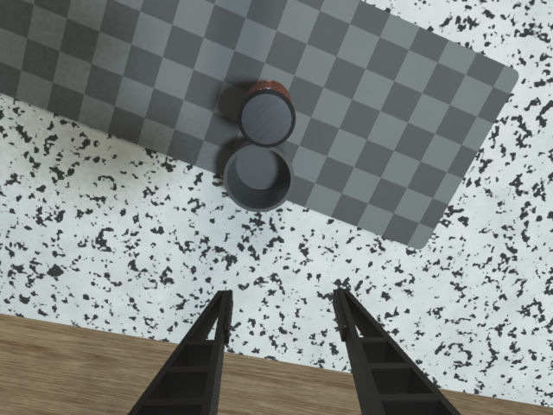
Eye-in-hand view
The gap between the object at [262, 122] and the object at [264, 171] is 1.0 cm.
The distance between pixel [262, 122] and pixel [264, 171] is 15.2 cm.
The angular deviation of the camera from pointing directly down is 20°.
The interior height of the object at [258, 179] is 6.0 cm.
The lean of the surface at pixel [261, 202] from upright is 3°.
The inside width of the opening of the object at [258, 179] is 7.0 cm.
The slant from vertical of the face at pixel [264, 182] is 90°.
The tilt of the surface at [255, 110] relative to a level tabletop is 0°.
